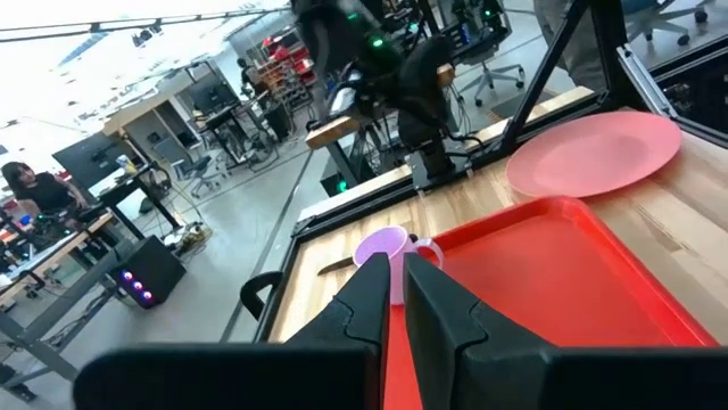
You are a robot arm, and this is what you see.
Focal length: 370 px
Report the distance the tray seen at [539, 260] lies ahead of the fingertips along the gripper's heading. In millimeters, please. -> 337 mm
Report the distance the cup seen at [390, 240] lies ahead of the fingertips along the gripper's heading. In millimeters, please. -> 398 mm
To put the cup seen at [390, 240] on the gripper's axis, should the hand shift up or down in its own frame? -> down
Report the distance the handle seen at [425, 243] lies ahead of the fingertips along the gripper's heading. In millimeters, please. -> 383 mm
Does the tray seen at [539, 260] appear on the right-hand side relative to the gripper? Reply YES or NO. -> YES
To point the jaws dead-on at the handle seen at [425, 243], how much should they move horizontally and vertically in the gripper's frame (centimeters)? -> 7.4 cm right / 17.2 cm down
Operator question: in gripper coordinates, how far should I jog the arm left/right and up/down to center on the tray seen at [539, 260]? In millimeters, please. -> 218 mm right / 175 mm down
